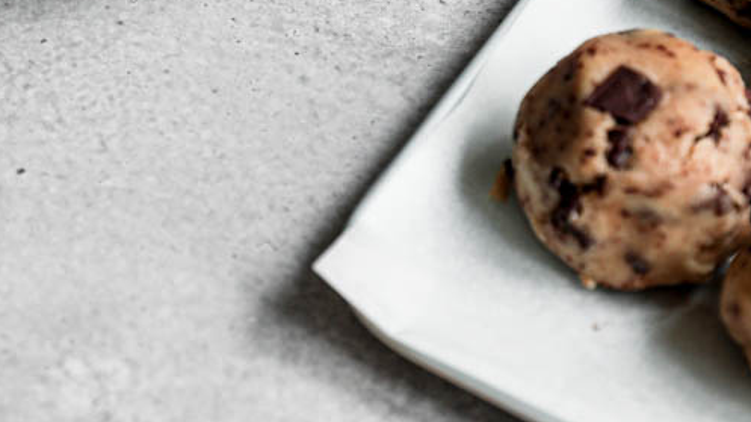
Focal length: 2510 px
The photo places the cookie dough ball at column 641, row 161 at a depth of 40.1 centimeters.
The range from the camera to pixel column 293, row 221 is 43.6 centimeters.
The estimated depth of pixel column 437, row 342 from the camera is 40.4 centimeters.
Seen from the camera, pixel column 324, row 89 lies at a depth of 45.8 centimeters.
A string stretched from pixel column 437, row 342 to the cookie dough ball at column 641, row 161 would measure 4.4 centimeters.
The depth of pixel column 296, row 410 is 41.0 centimeters.
